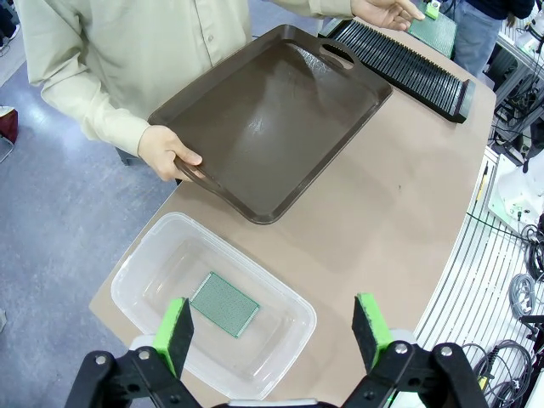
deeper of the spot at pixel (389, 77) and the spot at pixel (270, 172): the spot at pixel (389, 77)
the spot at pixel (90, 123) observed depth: 463 mm
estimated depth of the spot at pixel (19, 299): 1310 mm
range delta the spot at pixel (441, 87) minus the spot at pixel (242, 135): 223 mm
